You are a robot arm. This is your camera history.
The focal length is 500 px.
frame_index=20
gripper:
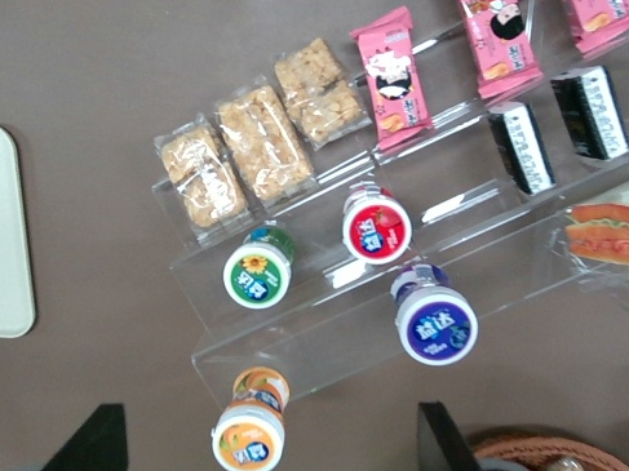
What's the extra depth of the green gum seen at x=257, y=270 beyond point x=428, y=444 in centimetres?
28.7 centimetres.
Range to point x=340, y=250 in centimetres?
58.1 centimetres.
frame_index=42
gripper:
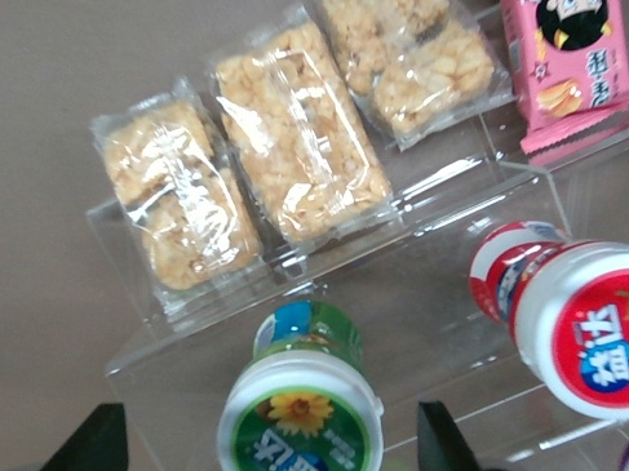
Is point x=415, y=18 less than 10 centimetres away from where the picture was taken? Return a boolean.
False
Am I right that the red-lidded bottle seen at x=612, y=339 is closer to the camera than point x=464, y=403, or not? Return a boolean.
True
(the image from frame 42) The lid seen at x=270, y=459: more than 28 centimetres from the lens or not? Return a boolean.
False
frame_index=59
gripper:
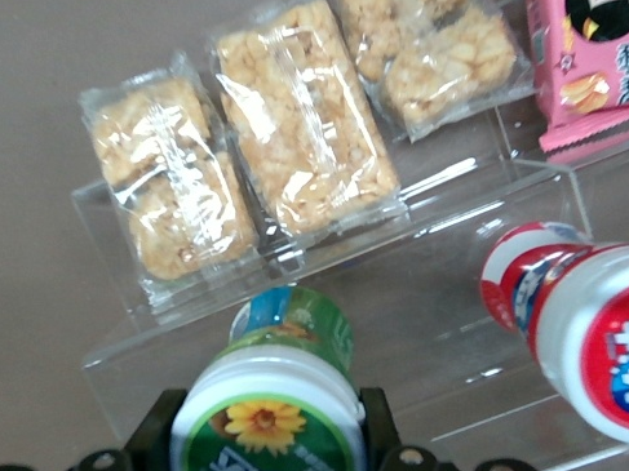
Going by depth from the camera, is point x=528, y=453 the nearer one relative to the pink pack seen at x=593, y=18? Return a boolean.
False
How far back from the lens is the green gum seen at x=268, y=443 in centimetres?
13.0 centimetres.
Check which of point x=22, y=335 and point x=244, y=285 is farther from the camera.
Point x=22, y=335.
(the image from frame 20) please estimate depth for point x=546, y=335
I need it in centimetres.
59.0 centimetres.
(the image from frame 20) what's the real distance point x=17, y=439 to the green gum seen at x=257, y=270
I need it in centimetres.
49.9 centimetres.
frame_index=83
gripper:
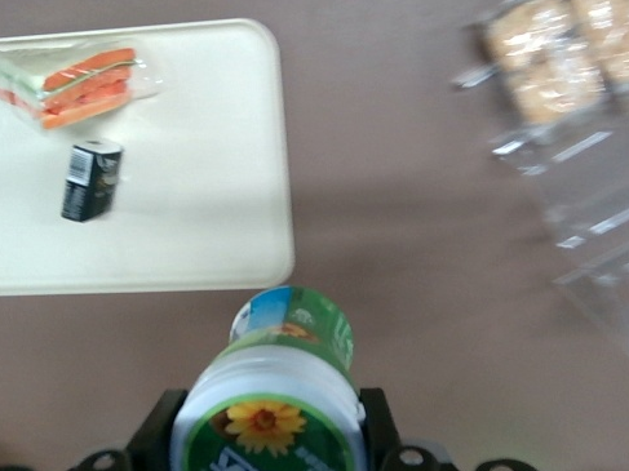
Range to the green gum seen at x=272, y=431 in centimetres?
12.8 centimetres.
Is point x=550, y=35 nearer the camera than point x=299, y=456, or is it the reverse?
Point x=299, y=456.
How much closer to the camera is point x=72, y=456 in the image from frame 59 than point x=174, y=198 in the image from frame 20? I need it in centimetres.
24.4 centimetres.
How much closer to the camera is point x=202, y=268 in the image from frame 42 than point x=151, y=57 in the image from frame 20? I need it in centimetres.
27.2 centimetres.
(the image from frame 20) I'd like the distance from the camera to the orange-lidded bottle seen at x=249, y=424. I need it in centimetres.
37.7 centimetres.
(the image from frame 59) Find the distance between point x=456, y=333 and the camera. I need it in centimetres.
31.2 centimetres.
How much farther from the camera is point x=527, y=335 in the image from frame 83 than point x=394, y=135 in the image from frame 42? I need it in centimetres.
27.6 centimetres.
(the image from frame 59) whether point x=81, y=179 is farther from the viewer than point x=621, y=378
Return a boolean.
True
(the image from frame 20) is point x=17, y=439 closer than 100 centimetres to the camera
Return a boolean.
True
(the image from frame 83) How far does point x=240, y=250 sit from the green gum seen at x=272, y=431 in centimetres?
40.8 centimetres.
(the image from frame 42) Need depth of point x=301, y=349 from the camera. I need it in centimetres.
17.4 centimetres.
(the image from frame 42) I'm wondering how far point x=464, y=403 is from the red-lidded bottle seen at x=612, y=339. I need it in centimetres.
20.2 centimetres.
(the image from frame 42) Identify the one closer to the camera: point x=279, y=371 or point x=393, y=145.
Point x=279, y=371.
